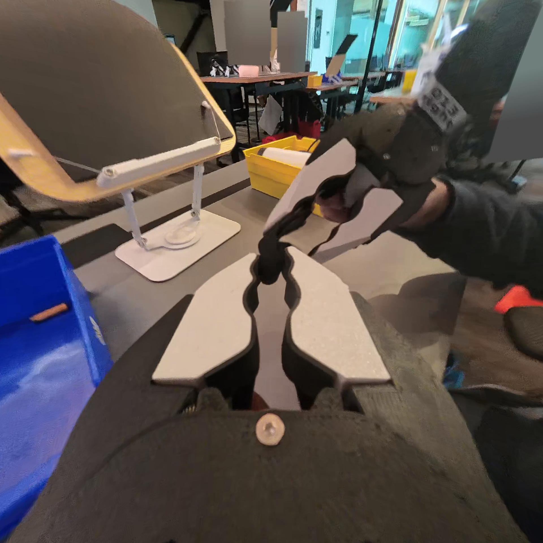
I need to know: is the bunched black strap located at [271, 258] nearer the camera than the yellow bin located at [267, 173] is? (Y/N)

Y

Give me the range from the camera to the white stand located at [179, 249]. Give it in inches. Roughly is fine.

about 18 in

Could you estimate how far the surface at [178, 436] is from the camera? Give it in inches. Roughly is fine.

about 2 in

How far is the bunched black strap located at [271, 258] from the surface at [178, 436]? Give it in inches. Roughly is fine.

about 4 in

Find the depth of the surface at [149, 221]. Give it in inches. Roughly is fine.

about 22 in

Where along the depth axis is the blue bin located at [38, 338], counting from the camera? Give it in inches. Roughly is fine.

about 13 in

